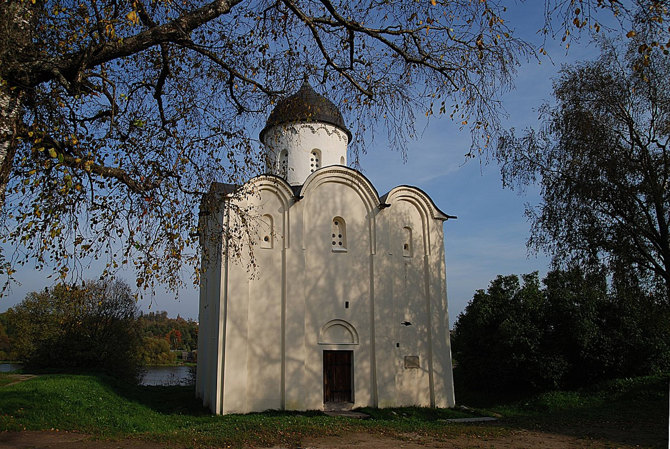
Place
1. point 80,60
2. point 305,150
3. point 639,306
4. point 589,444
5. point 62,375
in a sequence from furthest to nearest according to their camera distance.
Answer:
1. point 62,375
2. point 305,150
3. point 639,306
4. point 589,444
5. point 80,60

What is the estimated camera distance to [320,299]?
16.2m

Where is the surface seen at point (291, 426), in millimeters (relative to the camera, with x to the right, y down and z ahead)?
(-1072, 4988, 12586)

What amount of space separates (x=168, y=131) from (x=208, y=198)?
119 cm

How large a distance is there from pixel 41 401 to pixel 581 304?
777 inches

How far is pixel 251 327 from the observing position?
15.4 m

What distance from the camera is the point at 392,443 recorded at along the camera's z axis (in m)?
11.1

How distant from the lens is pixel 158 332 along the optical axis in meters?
55.8

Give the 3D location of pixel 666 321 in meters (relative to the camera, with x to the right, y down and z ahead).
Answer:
(9.86, 2.88, 15.15)

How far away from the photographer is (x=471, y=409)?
16.9 m

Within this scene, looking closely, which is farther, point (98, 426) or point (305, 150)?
point (305, 150)

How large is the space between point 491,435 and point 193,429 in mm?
7104

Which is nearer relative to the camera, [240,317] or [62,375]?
[240,317]

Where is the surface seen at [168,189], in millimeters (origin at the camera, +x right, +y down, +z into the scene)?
(-2264, -475, 6938)

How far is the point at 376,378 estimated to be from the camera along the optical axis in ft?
52.3

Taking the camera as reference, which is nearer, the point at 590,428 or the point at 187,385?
the point at 590,428

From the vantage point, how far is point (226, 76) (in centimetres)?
811

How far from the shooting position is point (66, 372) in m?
26.2

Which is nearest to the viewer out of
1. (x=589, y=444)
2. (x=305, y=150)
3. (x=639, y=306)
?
(x=589, y=444)

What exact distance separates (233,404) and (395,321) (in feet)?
18.9

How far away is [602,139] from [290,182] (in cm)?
1026

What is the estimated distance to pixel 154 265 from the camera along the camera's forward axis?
22.2 feet

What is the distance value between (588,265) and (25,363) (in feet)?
107
